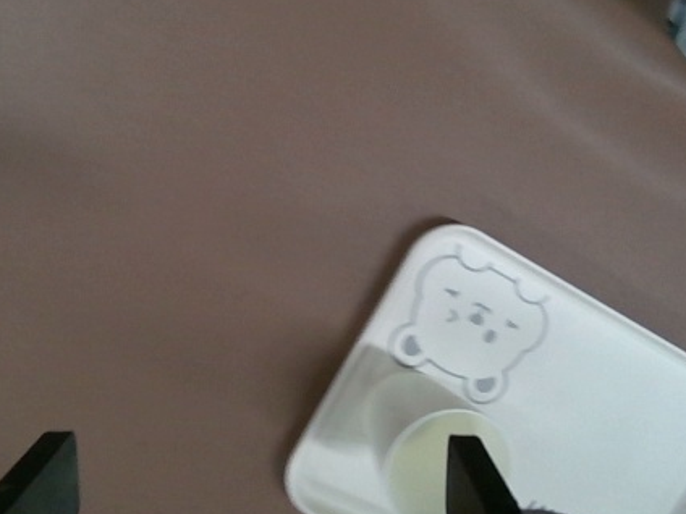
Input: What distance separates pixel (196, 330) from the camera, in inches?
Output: 15.5 in.
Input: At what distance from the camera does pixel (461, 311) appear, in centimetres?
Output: 42.8 cm.
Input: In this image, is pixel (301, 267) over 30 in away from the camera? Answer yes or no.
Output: No.
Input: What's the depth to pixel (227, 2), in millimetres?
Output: 361 mm.
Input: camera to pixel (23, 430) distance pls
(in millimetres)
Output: 383 mm.
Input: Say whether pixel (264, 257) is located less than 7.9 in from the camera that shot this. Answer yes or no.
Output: No.
